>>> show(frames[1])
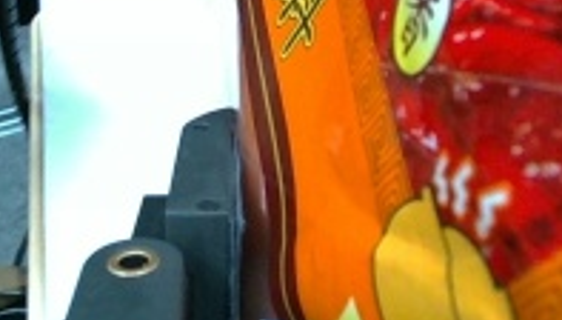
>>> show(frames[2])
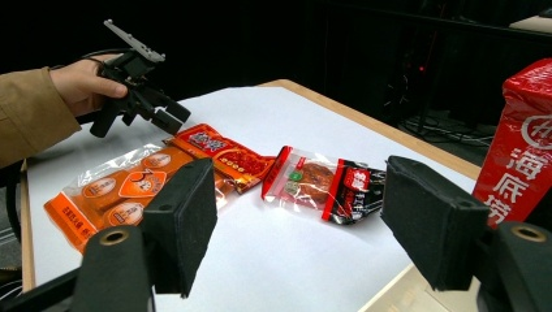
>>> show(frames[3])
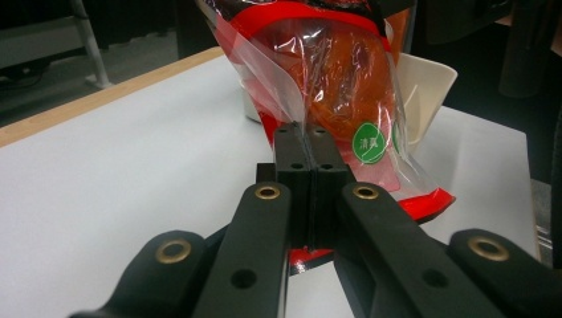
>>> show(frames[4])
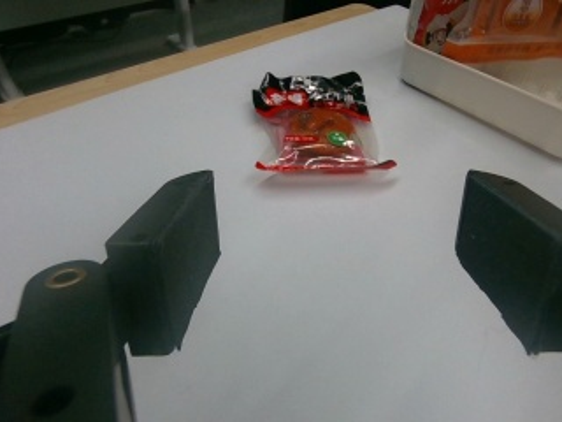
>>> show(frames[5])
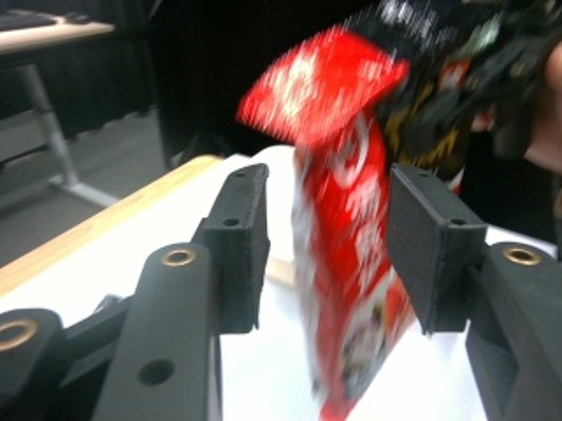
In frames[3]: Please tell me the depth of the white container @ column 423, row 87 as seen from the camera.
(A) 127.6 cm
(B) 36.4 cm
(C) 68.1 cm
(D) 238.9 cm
B
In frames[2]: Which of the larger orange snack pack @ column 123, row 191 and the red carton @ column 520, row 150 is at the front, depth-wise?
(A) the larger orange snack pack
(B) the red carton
B
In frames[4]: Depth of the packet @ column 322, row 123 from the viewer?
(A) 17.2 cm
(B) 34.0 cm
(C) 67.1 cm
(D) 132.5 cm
B
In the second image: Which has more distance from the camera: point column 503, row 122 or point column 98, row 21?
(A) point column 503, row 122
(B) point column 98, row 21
B
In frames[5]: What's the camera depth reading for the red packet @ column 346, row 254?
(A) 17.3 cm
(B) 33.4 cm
A
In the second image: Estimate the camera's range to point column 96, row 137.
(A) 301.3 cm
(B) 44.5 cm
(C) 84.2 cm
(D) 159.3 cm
B
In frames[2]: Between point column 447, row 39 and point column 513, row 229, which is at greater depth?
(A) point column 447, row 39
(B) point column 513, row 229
A
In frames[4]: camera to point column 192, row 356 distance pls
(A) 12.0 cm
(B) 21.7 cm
B
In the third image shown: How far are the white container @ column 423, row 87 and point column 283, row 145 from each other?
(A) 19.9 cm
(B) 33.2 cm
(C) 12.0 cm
B
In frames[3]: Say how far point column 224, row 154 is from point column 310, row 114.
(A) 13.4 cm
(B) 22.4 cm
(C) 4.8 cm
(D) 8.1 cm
B
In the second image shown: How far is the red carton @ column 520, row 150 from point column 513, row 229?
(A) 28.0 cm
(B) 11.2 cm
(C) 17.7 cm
C
